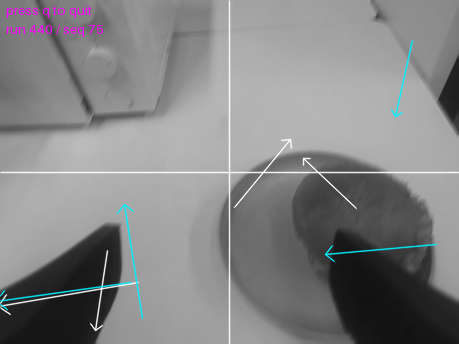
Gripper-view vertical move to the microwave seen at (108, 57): up
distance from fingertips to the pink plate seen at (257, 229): 0.260 m
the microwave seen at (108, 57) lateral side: left
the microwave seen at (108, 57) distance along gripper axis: 0.363 m
